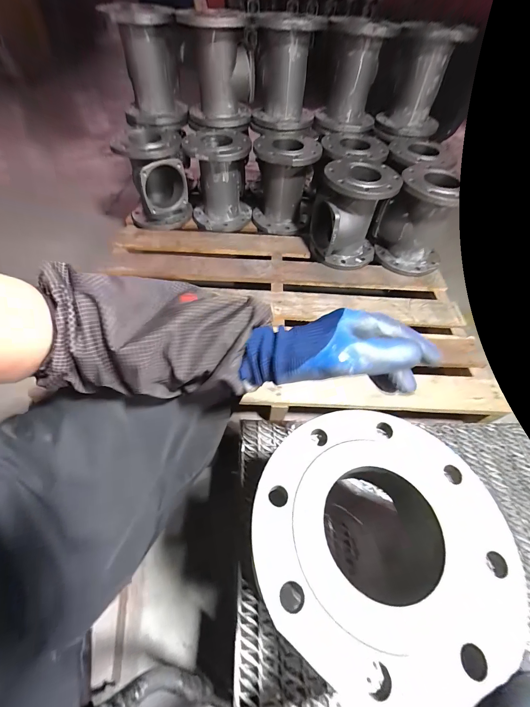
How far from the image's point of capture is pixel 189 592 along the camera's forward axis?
1.866ft

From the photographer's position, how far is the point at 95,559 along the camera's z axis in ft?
1.004

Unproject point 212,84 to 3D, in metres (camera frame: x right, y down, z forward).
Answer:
(-0.163, -0.829, 0.901)

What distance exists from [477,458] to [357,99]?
1101 mm

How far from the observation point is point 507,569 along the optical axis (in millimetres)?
231

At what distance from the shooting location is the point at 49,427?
0.999ft

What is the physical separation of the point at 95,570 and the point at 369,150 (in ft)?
3.709

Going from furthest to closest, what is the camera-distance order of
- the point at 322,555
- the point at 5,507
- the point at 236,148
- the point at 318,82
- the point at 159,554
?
the point at 318,82, the point at 236,148, the point at 159,554, the point at 5,507, the point at 322,555

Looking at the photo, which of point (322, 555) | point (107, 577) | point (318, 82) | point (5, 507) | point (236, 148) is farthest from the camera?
point (318, 82)

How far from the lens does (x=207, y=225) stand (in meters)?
1.057

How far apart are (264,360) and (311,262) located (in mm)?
746

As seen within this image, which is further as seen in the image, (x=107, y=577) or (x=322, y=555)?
(x=107, y=577)

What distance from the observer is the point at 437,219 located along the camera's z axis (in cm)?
83.2

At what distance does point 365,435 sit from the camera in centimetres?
29.4

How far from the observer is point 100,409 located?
31.2cm

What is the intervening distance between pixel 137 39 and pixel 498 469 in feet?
4.197

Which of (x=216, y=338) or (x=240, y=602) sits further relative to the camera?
(x=240, y=602)

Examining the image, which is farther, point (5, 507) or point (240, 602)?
point (240, 602)

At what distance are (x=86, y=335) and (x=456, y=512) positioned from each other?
0.358 m

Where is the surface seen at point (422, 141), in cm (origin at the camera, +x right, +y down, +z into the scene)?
(49.7, -66.9, 92.3)

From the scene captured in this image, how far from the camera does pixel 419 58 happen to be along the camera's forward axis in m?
0.816

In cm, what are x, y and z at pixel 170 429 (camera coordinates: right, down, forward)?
(-11.1, 8.9, 34.2)

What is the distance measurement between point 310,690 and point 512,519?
39.7 cm
